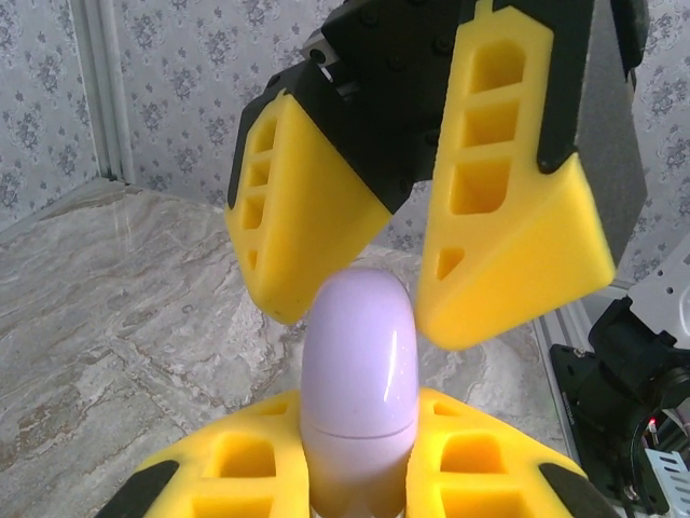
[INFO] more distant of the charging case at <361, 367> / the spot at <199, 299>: the spot at <199, 299>
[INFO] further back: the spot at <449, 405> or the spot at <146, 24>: the spot at <146, 24>
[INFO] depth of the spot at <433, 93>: 13 cm
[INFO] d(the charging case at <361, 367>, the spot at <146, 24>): 74 cm
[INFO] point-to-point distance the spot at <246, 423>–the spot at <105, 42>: 76 cm
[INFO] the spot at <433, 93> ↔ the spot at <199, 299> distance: 45 cm
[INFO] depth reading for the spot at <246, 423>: 7 cm
